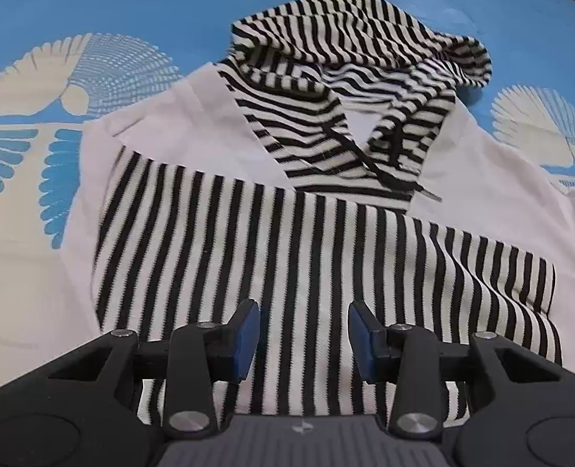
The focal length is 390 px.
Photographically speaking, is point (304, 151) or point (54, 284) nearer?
point (54, 284)

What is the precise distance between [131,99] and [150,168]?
0.104 meters

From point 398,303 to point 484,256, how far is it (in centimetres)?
9.1

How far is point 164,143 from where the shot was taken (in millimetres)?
314

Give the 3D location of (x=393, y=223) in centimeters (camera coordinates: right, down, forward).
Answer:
(8.3, -0.7, 29.3)

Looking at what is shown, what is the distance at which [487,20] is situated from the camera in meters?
0.523

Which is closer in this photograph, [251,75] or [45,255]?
[45,255]

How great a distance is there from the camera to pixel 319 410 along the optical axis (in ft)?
0.763

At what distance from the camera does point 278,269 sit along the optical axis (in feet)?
0.910

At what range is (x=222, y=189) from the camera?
0.299m

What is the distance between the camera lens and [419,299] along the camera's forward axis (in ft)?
0.887

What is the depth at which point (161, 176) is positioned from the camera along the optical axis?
0.298 metres

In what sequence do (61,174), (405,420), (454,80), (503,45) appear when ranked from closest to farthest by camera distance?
(405,420)
(61,174)
(454,80)
(503,45)

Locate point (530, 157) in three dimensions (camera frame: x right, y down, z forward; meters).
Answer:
(0.277, -0.085, 0.372)

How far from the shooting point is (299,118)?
344mm

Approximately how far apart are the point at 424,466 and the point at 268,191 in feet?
0.868

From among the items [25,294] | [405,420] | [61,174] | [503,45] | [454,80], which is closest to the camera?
[405,420]

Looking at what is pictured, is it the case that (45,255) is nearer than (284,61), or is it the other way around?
(45,255)

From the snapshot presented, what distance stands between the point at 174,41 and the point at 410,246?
34.3cm

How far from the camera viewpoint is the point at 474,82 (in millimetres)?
379

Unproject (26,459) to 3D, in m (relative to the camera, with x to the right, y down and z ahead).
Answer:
(-0.044, 0.038, 0.045)

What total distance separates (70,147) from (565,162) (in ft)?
1.800

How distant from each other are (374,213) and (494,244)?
0.369 feet
